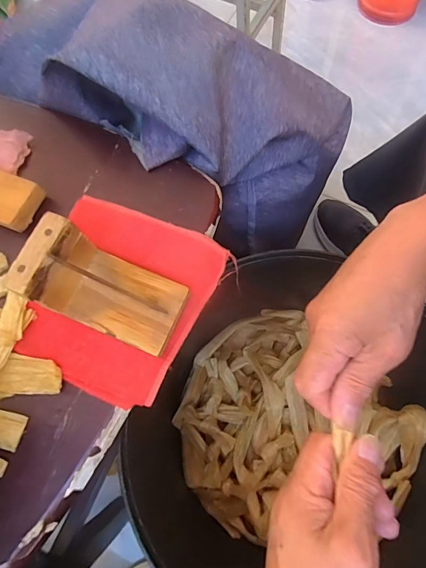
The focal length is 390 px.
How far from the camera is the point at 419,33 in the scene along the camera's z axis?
3.077ft

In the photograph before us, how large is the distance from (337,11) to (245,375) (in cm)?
103.3

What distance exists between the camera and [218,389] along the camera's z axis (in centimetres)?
54.8

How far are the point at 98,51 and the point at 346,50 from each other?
88.9 cm

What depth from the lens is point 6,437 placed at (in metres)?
0.328

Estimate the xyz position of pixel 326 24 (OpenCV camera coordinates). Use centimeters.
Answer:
(31.8, -72.2, 96.6)

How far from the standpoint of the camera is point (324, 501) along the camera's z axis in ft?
0.790

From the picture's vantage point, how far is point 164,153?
0.374 metres

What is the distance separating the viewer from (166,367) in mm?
333

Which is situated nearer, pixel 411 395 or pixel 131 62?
pixel 131 62

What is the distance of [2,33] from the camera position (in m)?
0.503

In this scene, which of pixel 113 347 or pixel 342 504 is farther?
pixel 113 347

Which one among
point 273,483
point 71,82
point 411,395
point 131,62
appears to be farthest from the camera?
point 273,483

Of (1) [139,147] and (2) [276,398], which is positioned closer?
(1) [139,147]

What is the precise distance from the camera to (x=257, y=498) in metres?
0.502

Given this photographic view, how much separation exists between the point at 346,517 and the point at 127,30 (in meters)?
0.401

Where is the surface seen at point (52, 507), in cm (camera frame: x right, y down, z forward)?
(-11.4, 15.9, 31.6)

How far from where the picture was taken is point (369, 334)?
247 mm

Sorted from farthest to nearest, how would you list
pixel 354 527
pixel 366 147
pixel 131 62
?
pixel 366 147
pixel 131 62
pixel 354 527

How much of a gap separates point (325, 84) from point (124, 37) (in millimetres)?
251

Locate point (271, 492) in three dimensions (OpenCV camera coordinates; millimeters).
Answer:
(77, 251, 507)

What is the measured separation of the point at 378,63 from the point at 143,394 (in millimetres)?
1035

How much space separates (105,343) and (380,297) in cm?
22.1
